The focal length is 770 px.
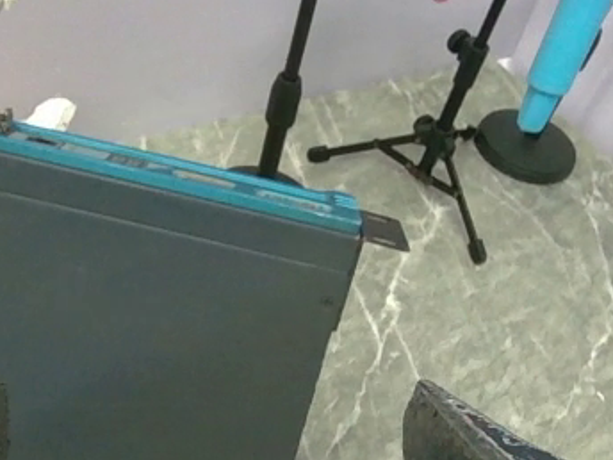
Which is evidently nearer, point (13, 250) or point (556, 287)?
point (13, 250)

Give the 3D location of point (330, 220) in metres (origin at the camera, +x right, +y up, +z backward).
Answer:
(0.009, 0.003, -0.300)

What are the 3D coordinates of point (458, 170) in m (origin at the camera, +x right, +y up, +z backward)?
(0.155, 0.060, -0.823)

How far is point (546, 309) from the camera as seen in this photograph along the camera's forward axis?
706 mm

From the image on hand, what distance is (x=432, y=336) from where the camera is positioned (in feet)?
2.15

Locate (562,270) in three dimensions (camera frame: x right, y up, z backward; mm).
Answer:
(240, -40, -749)

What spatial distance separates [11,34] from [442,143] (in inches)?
15.30

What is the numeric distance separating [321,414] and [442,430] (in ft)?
1.53

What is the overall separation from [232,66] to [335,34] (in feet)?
0.40

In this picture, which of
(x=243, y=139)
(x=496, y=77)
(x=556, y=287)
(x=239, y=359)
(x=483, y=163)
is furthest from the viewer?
(x=496, y=77)

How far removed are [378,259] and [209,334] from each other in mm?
407

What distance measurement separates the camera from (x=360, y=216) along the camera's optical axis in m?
0.32

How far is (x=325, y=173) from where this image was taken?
30.45 inches

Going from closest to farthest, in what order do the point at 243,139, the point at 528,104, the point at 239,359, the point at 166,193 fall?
the point at 166,193
the point at 239,359
the point at 528,104
the point at 243,139

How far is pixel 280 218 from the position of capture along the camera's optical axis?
0.30 m

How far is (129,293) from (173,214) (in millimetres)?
39

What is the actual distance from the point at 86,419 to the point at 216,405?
0.193 feet

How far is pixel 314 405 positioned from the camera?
1.897 ft

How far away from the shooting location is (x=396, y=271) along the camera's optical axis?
69.8 centimetres

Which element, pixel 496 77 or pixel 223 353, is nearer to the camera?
pixel 223 353

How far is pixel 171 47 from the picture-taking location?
0.71 metres

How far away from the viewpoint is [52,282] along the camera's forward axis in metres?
0.31

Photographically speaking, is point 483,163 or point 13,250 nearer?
point 13,250
